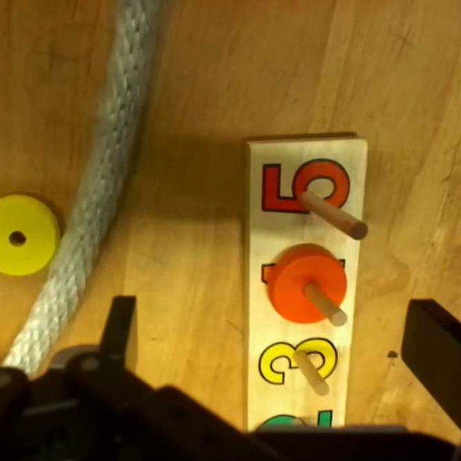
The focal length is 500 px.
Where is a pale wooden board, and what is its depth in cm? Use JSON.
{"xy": [278, 230], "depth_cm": 23.3}
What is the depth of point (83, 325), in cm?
25.2
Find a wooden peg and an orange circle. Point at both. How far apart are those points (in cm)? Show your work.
Wooden peg: pixel (302, 360), depth ≈ 25.0 cm
Orange circle: pixel (308, 265), depth ≈ 23.1 cm
Gap across the image ≈ 4.8 cm
Depth gap = 25.0 − 23.1 = 1.9 cm
Straight-line distance = √(gap across the image² + depth gap²) = √(4.8² + 1.9²) = 5.2 cm
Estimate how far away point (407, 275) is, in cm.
26.1
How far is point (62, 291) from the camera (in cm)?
23.0
